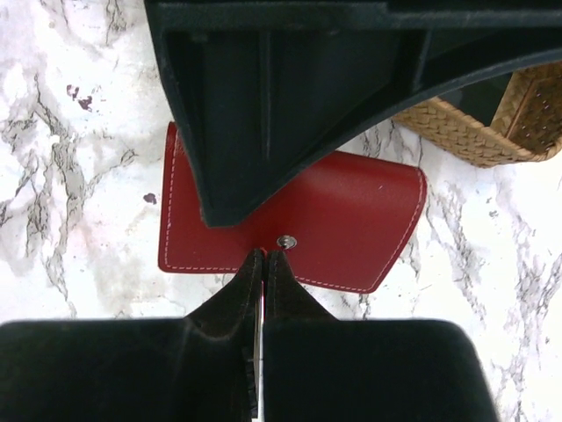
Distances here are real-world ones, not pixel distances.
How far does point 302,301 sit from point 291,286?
1.3cm

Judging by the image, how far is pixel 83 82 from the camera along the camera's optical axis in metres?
0.238

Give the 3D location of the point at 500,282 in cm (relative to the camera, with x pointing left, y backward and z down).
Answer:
(-18.7, -29.5, 6.0)

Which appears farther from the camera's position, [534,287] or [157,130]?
[534,287]

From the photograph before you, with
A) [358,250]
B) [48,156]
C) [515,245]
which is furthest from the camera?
[515,245]

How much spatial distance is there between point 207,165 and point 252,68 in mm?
35

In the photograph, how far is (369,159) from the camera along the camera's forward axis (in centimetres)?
13.6

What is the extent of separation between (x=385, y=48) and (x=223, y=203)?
71 millimetres

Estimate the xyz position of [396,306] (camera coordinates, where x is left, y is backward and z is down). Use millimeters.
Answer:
(-94, -286, 77)

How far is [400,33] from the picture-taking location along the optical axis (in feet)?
0.271

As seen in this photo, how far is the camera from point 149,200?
0.828ft

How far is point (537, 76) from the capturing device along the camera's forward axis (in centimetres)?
26.3

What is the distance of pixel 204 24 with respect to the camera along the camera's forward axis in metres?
0.067

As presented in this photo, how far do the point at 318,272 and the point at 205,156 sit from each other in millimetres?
80

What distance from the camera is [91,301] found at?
255 millimetres

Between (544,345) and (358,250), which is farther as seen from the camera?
(544,345)

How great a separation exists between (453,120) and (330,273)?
0.135 m

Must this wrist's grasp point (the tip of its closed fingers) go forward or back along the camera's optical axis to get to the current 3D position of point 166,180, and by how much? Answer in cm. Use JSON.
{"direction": "back", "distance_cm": 2.3}

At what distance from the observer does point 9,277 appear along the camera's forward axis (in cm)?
24.6

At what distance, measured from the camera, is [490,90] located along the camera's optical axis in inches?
10.62

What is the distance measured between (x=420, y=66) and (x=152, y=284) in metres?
0.238

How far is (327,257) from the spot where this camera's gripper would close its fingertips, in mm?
25

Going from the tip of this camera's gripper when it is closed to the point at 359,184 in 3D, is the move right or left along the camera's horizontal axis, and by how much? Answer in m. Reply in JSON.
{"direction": "right", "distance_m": 0.035}

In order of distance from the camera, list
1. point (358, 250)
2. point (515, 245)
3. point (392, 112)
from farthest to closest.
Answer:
point (515, 245) > point (358, 250) > point (392, 112)

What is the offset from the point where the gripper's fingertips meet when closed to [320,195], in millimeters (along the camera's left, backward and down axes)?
(-20, 14, -26)

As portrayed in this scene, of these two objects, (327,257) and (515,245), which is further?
(515,245)

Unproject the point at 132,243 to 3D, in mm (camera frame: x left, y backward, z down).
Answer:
(113, -254, 23)
